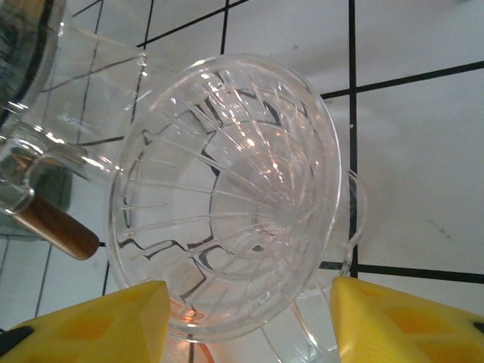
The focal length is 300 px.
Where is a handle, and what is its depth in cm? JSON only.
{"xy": [42, 217], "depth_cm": 18.4}
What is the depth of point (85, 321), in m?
0.071
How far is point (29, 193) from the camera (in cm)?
17.8
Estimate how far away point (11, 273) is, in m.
0.337
